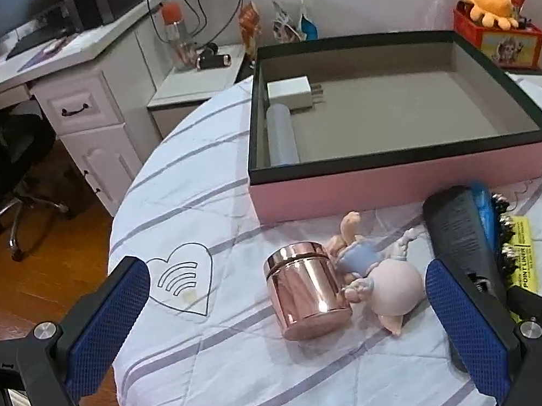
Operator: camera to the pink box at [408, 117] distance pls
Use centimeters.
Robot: 35.4 cm
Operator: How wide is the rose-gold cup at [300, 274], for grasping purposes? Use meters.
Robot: 0.043 m
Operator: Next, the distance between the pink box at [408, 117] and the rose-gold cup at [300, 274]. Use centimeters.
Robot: 23.5 cm
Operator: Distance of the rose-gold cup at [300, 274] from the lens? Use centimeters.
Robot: 19.7 cm
